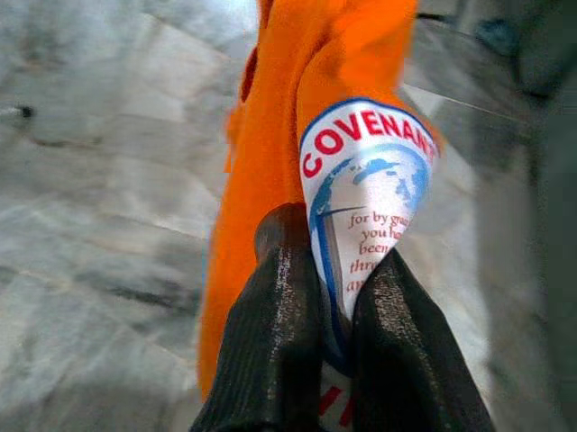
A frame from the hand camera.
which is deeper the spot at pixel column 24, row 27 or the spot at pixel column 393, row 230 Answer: The spot at pixel column 24, row 27.
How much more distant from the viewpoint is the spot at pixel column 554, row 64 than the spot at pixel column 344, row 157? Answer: ~0.793m.
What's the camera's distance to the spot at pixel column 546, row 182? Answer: ~0.788m.
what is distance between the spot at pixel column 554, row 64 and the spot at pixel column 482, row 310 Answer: ~0.603m.
